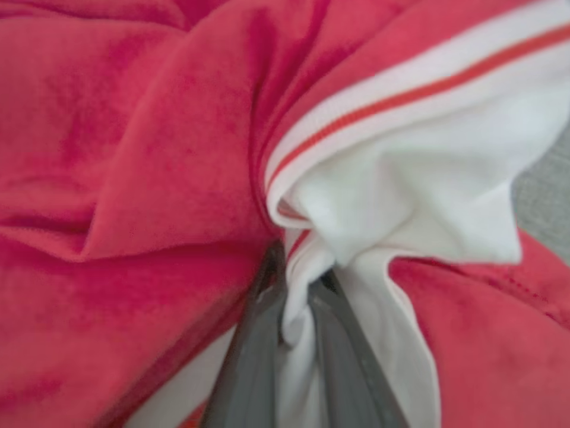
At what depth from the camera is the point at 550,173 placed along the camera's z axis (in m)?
0.103

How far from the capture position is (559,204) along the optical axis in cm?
10.2

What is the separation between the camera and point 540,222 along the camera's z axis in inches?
3.99

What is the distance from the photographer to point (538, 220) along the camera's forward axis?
0.101 m
